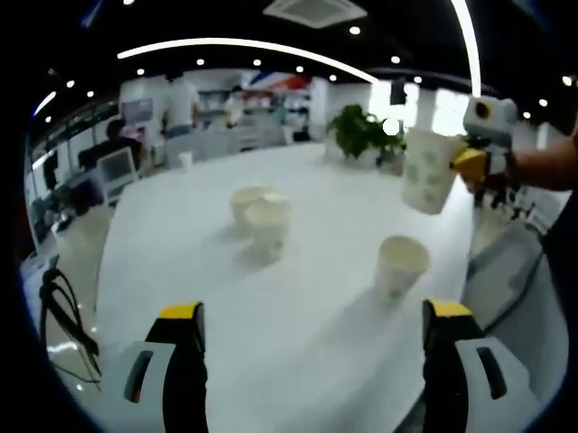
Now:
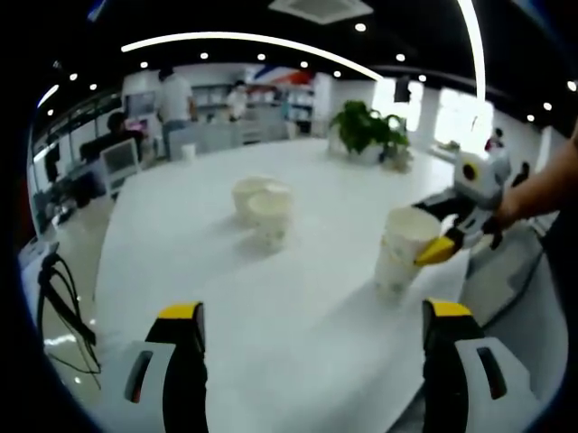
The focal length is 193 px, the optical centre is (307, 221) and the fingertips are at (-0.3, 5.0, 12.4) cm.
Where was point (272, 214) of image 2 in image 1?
[269, 224]
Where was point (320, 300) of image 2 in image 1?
[319, 309]
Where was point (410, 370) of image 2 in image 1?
[411, 374]
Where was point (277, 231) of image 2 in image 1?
[275, 241]
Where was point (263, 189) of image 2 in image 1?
[260, 199]
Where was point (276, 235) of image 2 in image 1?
[274, 246]
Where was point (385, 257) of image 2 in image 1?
[383, 264]
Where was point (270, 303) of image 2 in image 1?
[270, 313]
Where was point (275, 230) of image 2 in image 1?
[272, 240]
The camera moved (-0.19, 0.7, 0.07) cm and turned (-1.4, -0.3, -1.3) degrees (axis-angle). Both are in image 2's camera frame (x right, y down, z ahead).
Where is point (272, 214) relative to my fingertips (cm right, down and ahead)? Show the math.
Match in image 1: (269, 224)
Lens distortion: small
Corrected for the turn = (269, 224) rotated by (1.4, 0.3, 1.3) degrees = (270, 218)
Shift in y = 218 - 214 = 4 px, too small to triangulate
Estimated depth ≈ 28.3 cm
Right of the camera ≈ -5.3 cm
Down from the camera ≈ -1.0 cm
From the fingertips = (right, down, depth) - fingertips = (-5.3, -1.0, 28.3) - (-0.3, 5.0, 12.4) = (-5.0, -6.0, 15.9) cm
Would closing now pinch that exact spot? no
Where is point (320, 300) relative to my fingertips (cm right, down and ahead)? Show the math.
Match in image 1: (319, 309)
Lens distortion: small
Corrected for the turn = (319, 309) rotated by (1.4, 0.3, 1.3) degrees = (318, 304)
Shift in y = 304 - 300 = 4 px, too small to triangulate
Estimated depth ≈ 25.0 cm
Right of the camera ≈ 1.7 cm
Down from the camera ≈ 11.0 cm
From the fingertips = (right, down, depth) - fingertips = (1.7, 11.0, 25.0) - (-0.3, 5.0, 12.4) = (2.0, 6.0, 12.6) cm
Would closing now pinch that exact spot? no
